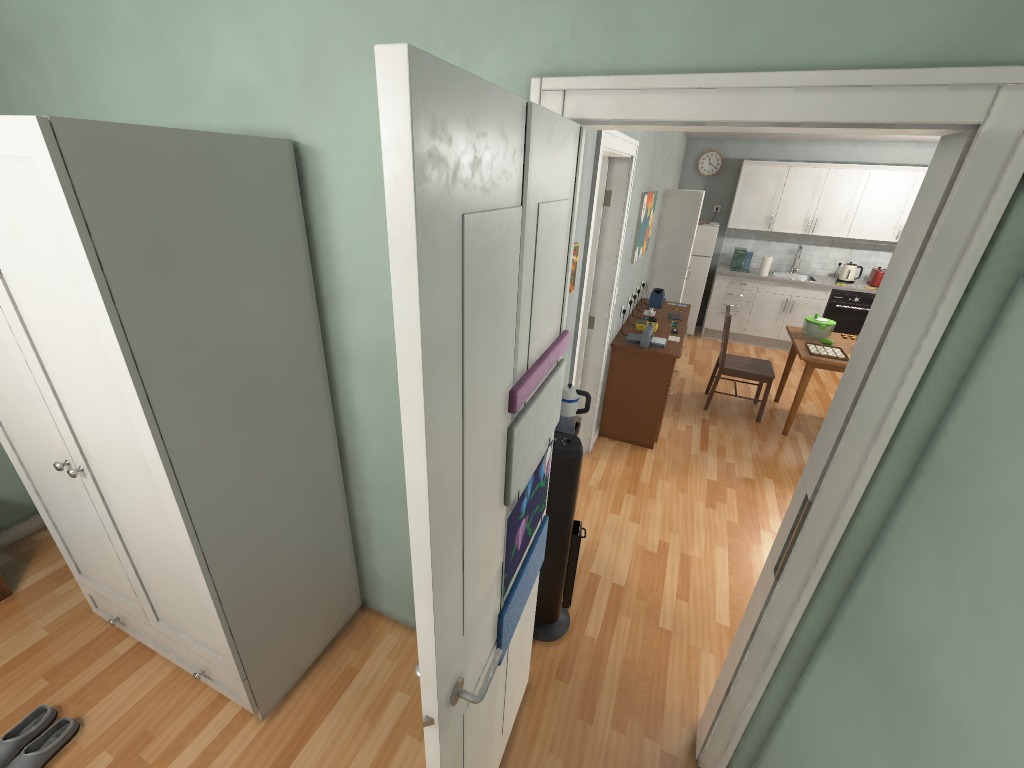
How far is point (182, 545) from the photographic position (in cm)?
129.5

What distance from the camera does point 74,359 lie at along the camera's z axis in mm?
1128

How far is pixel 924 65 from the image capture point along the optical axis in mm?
743

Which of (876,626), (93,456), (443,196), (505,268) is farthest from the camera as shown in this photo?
(93,456)

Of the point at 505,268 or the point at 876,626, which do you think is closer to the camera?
the point at 505,268

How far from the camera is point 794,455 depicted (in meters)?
3.53

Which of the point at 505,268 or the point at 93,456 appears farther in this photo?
the point at 93,456

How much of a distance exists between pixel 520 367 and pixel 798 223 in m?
5.96

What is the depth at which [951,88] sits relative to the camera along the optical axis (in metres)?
0.73

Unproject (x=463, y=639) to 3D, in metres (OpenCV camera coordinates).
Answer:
(-0.096, 0.508, 0.875)

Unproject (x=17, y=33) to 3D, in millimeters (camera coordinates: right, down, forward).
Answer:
(-1764, -1251, 1570)

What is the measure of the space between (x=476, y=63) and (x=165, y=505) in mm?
1416

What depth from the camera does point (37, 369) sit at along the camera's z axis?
1220 mm

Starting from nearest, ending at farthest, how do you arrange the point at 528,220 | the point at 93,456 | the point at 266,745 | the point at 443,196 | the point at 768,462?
the point at 443,196, the point at 528,220, the point at 93,456, the point at 266,745, the point at 768,462

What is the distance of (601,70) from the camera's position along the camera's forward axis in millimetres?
925

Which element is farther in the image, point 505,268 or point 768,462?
point 768,462

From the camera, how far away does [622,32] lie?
887 mm

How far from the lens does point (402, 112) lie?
1.326 ft

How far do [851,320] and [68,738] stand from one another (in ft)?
23.19

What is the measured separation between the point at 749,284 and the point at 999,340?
5.33 meters

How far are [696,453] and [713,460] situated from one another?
13.3 cm

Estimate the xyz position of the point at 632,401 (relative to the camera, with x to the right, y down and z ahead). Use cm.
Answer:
(93.6, 13.6, 341.9)

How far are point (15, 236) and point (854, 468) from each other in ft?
6.57
